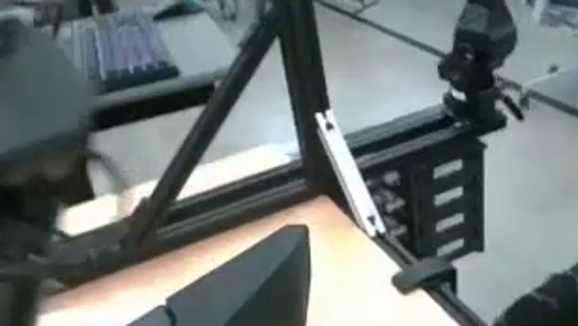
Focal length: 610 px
* **the spot at pixel <352, 250> distance from viewpoint:** 0.64 meters
* **the spot at pixel <530, 160> distance to camera:** 2.21 meters
* **the spot at pixel <410, 107> distance from lens:** 2.70 meters
* **sensor-to-spot at pixel <186, 44> distance:** 1.15 meters
* **depth at the spot at pixel <513, 137>:** 2.37 meters
* **depth diff the spot at pixel <345, 36> - the spot at pixel <365, 311>:** 3.16 meters
* **the spot at pixel <345, 36> / the spot at pixel <186, 44> distance:** 2.67 meters
